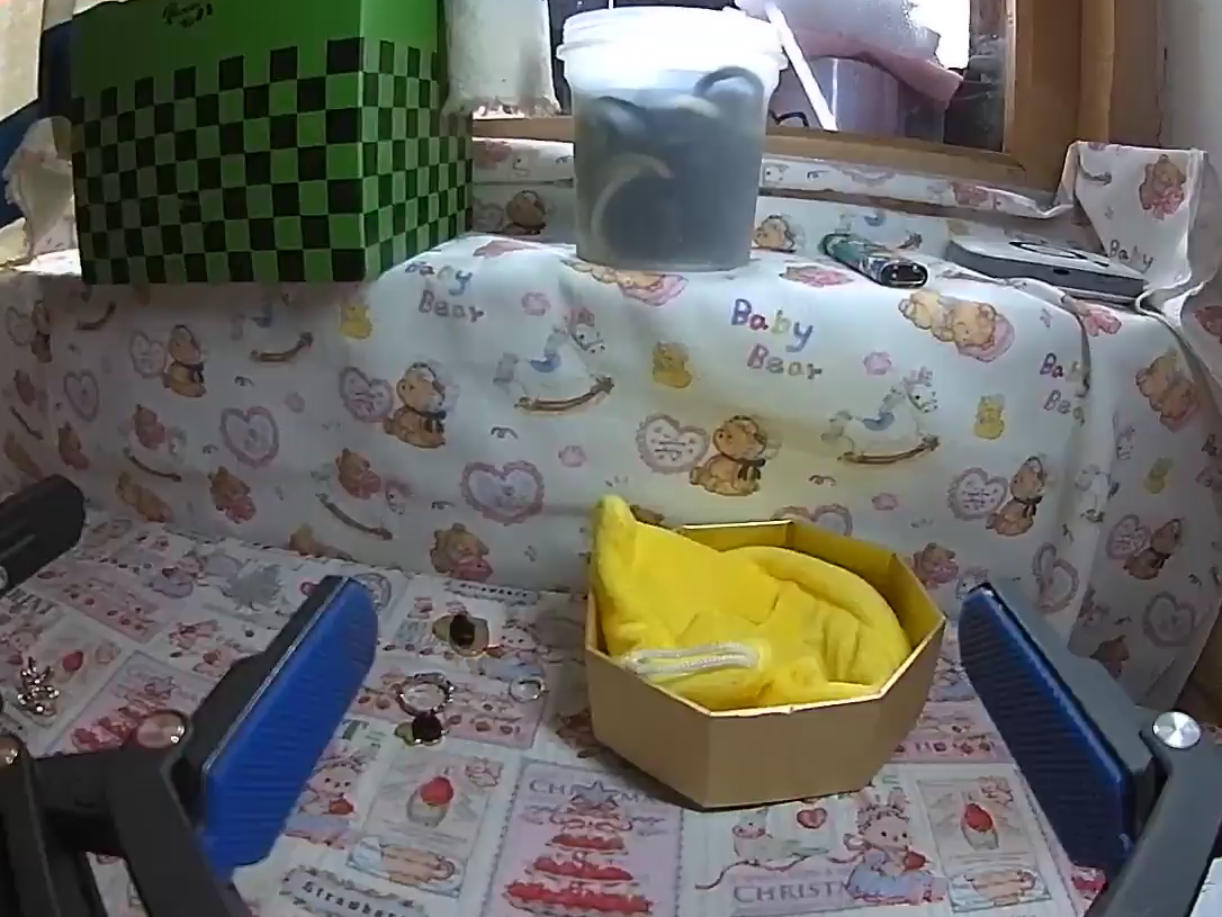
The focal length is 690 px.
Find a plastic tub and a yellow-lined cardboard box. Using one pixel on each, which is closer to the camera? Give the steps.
Plastic tub: pixel (672, 92), depth ≈ 24.5 cm
Yellow-lined cardboard box: pixel (784, 753), depth ≈ 17.5 cm
Depths: 17.5 < 24.5
Closer to the camera: yellow-lined cardboard box
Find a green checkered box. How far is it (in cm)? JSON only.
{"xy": [259, 123], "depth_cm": 21.6}
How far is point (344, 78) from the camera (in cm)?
21.1
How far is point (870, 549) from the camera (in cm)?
26.2
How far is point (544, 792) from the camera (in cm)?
18.7
